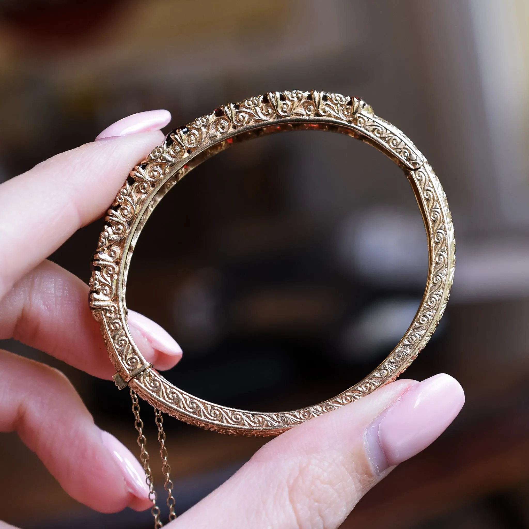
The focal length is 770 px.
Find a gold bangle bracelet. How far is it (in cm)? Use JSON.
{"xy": [209, 146], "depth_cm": 13.0}
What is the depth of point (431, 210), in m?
0.136
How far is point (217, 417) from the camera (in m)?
0.134
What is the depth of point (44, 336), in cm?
14.8
